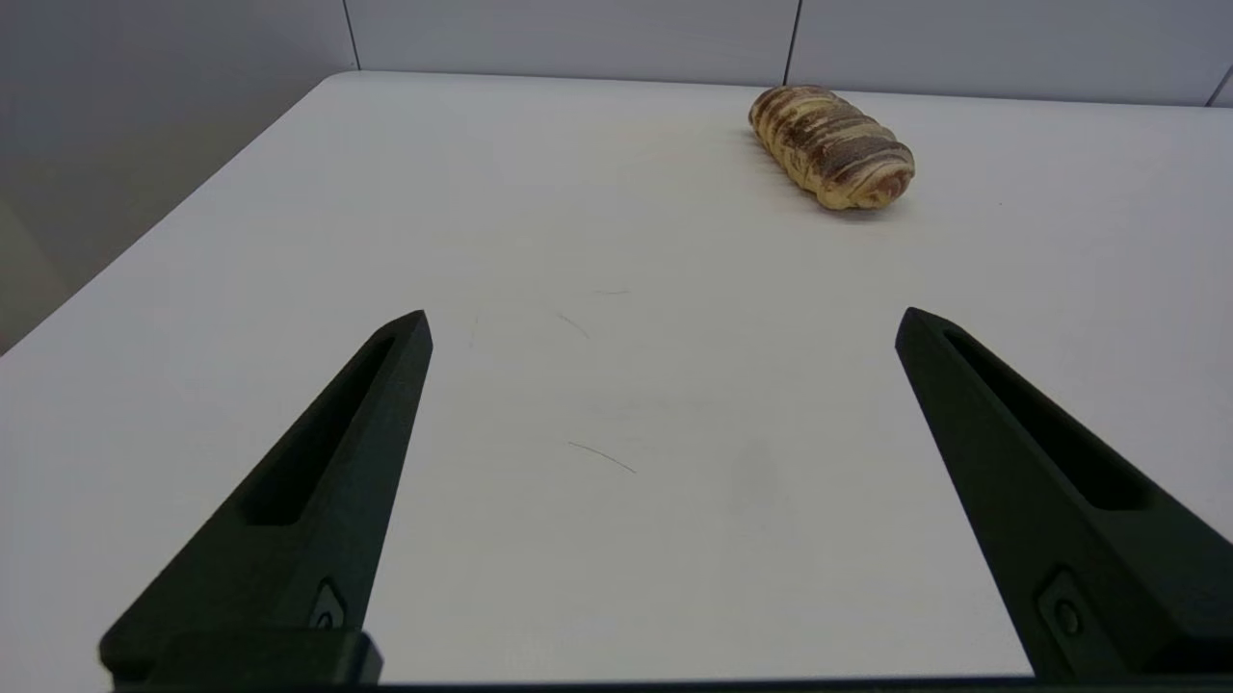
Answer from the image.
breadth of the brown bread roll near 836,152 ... 6.8 cm
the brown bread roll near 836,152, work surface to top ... 4.4 cm
